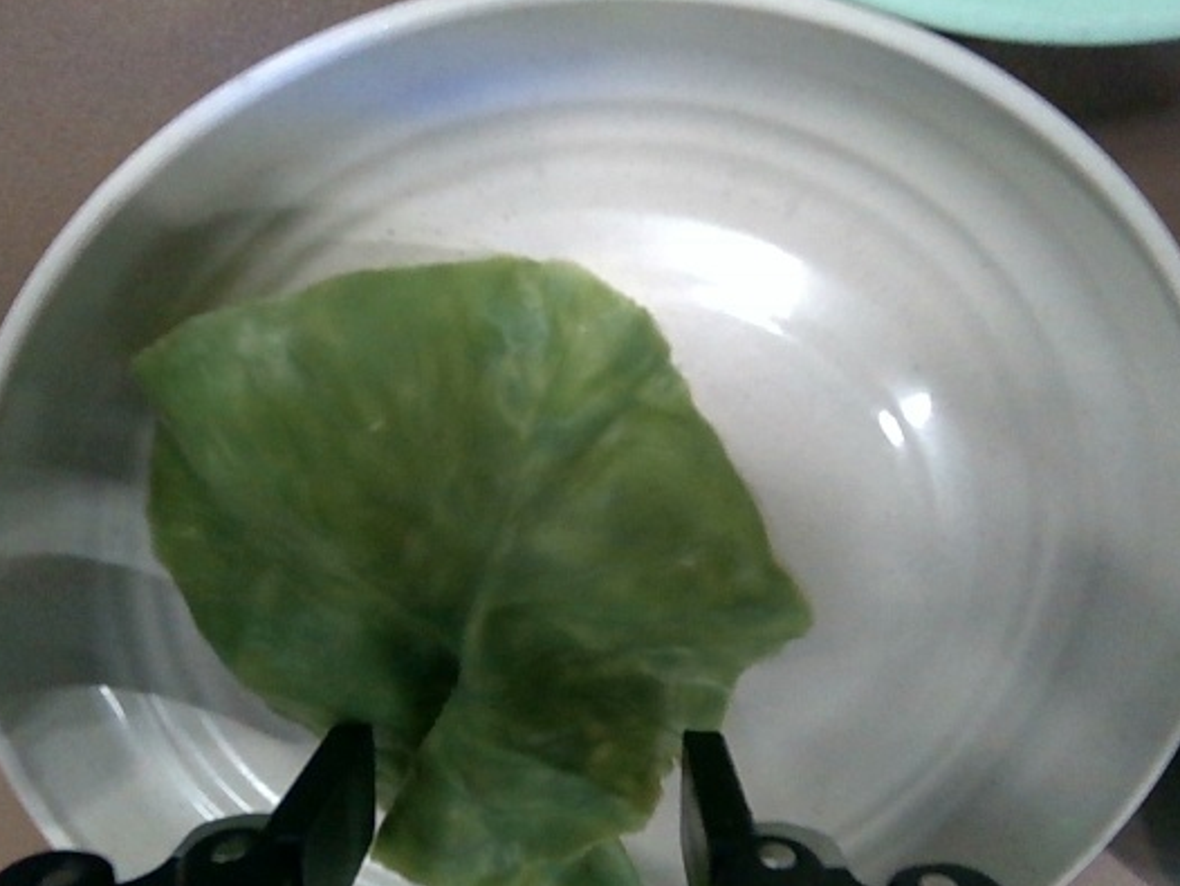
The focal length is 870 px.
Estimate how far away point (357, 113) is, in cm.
10.8
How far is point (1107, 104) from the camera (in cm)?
13.0
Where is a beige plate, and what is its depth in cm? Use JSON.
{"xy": [979, 371], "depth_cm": 14.2}
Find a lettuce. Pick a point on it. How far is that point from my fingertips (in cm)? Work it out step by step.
Where the fingertips would meet: at (526, 798), depth ≈ 16.4 cm
Lettuce: at (452, 573), depth ≈ 13.5 cm
Forward = object depth - fingertip depth = 13.5 - 16.4 = -2.9 cm
Right of the fingertips ≈ -1.0 cm
Down from the fingertips ≈ -4.6 cm
Distance = √(forward² + right² + down²) = √((-2.9)² + (-1.0)² + (-4.6)²) = 5.5 cm
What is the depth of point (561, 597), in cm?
13.8
